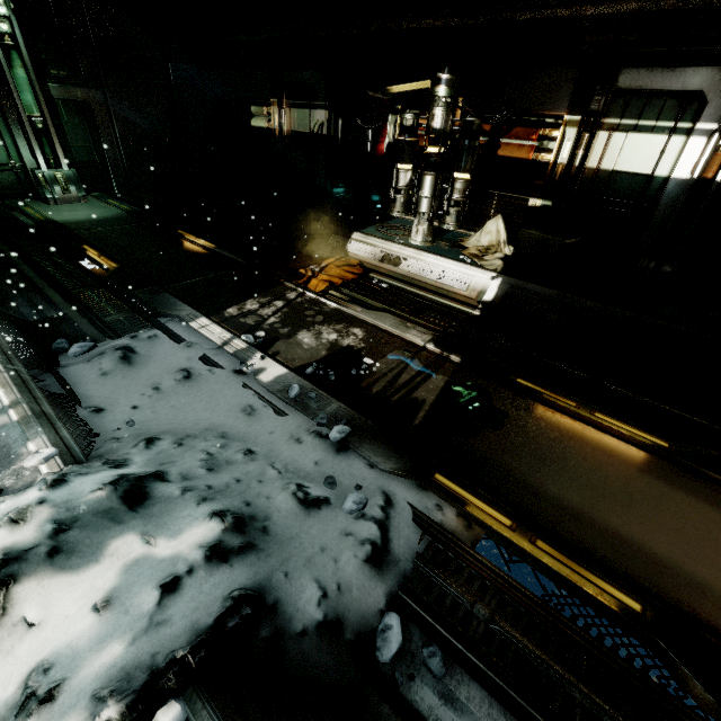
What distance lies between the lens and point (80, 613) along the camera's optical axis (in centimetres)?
141

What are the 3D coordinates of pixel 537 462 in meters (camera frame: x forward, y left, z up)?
(2.98, -1.47, -0.84)

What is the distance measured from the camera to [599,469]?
296 cm

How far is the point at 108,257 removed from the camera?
6.02 m

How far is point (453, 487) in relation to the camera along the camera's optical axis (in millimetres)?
2666

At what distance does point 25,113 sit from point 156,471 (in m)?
10.5

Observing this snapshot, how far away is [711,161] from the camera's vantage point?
15.4ft

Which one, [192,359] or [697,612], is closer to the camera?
[697,612]

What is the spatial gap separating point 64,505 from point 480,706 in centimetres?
218

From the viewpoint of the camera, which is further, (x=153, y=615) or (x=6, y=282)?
(x=6, y=282)

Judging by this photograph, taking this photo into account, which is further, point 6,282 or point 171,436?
point 6,282

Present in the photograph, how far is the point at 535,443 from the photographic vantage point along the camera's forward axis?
3160 millimetres

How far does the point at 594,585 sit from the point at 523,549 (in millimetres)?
409

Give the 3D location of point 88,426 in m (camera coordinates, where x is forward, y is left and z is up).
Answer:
(2.77, 2.09, -0.51)

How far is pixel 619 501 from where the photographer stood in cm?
271

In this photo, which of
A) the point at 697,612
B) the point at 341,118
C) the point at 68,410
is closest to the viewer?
the point at 697,612

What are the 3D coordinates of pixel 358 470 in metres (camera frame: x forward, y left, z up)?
(2.74, 0.01, -0.83)

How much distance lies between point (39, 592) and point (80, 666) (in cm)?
37

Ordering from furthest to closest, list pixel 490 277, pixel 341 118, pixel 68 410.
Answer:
pixel 341 118 > pixel 490 277 > pixel 68 410

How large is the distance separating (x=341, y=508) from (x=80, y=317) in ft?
13.7

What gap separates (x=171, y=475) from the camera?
2186 mm

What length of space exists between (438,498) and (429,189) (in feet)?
16.6

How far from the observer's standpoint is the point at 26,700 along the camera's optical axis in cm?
117
